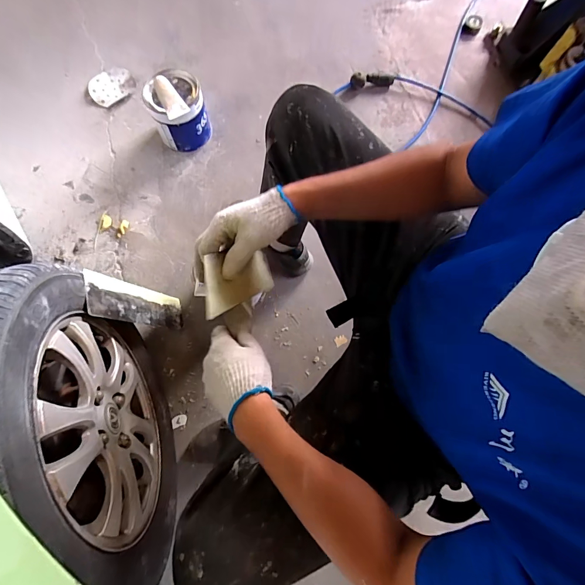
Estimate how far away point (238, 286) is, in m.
0.458
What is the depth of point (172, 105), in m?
0.904
